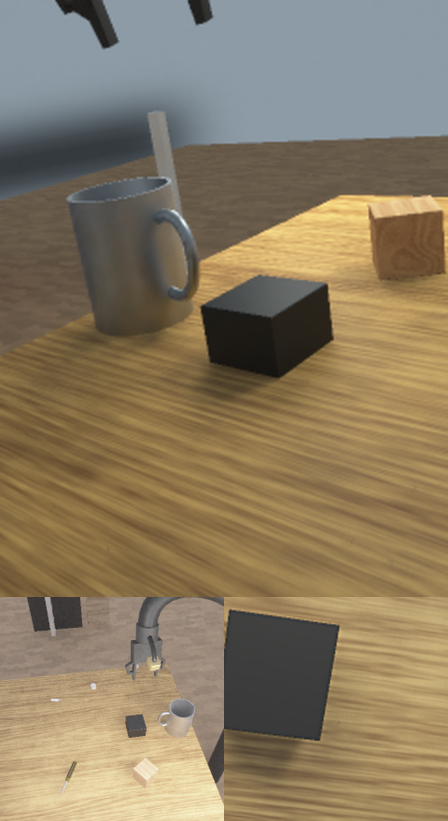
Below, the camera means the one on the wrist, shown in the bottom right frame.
Distance from camera: which is greater, pixel (400,787) or the block near (276,675)?
Answer:
pixel (400,787)
Distance from camera: which is greater, pixel (304,675) or pixel (363,688)?
Answer:
pixel (363,688)
What distance separates pixel (384,630) from the block near (276,675) (inches)? A rough figure will do. Leave out the unit.
Answer:
4
